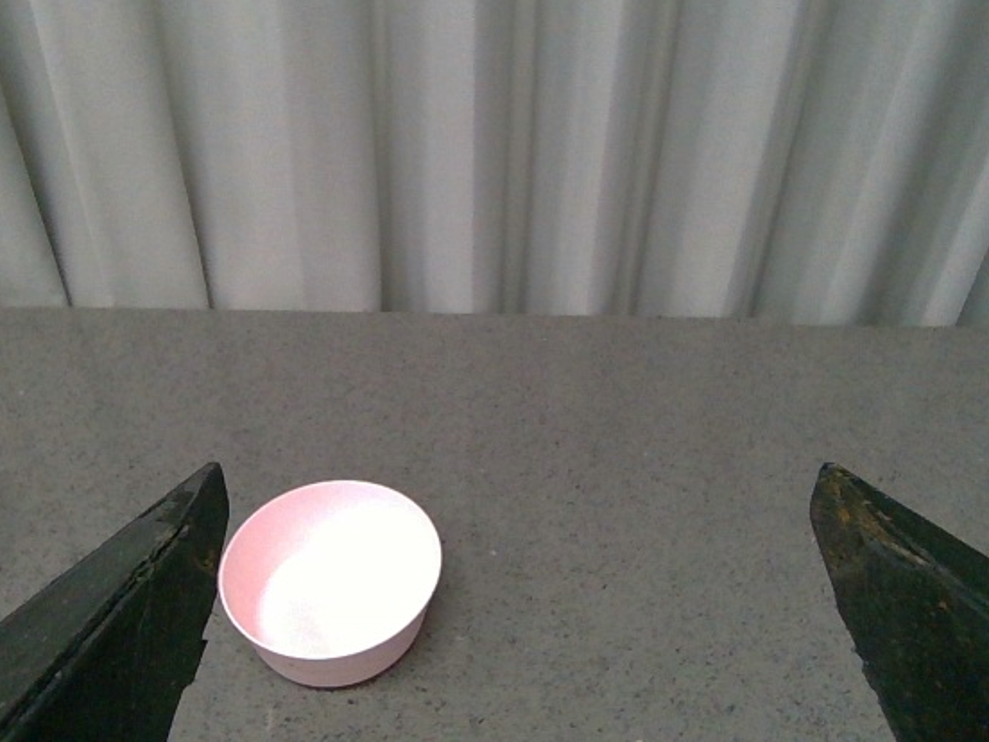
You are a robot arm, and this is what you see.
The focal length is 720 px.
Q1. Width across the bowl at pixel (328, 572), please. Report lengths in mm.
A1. I'd put it at 117 millimetres.

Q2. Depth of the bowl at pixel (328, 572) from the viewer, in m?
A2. 0.440 metres, roughly.

